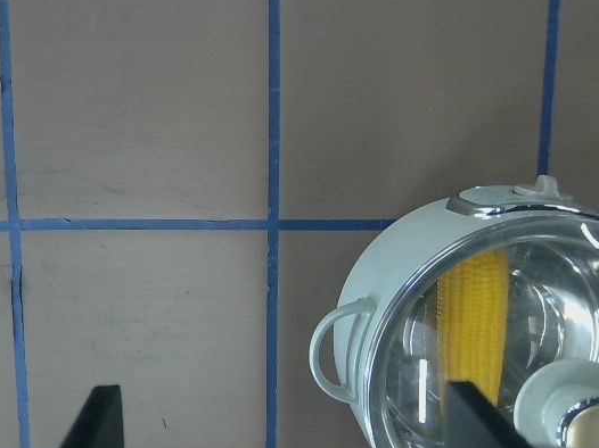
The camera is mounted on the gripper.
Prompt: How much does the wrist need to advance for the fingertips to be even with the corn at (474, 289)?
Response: 22.6 centimeters

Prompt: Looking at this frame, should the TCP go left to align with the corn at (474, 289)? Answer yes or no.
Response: no

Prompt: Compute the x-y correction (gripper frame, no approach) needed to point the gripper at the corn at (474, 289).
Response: 16.2 centimeters right; 2.8 centimeters down

